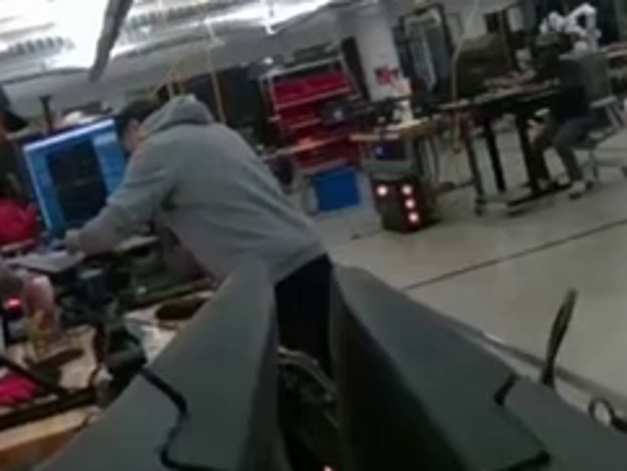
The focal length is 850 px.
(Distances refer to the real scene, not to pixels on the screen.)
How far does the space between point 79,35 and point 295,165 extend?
6.043ft

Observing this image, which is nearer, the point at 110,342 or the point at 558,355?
the point at 110,342

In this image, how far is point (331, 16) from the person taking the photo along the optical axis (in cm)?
603.5

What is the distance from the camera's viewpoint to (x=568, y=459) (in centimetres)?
6.5

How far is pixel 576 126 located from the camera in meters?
6.115

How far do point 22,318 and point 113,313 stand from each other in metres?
0.803

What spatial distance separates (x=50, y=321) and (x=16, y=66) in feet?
11.191

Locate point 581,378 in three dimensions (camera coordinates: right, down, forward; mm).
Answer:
(1063, 565, 3580)

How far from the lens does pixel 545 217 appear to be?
19.934 ft

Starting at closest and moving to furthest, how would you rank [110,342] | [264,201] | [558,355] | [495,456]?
[495,456] → [110,342] → [264,201] → [558,355]

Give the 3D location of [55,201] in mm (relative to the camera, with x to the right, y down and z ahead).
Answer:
(-1056, -138, 3381)

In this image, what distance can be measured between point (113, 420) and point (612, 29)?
6306 millimetres

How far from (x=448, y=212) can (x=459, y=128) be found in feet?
2.330

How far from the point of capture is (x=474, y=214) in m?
6.626

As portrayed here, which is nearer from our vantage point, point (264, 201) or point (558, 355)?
point (264, 201)

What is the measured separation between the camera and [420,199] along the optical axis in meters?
6.606

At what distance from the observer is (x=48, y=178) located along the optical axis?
3.389m

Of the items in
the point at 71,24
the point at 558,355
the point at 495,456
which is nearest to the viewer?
the point at 495,456

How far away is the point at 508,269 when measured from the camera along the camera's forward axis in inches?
204.98

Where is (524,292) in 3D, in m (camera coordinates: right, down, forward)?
(1.120, 0.297, 4.744)

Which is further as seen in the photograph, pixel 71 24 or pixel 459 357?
pixel 71 24

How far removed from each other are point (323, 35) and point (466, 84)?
3.562ft

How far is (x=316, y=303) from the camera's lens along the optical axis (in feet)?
7.921
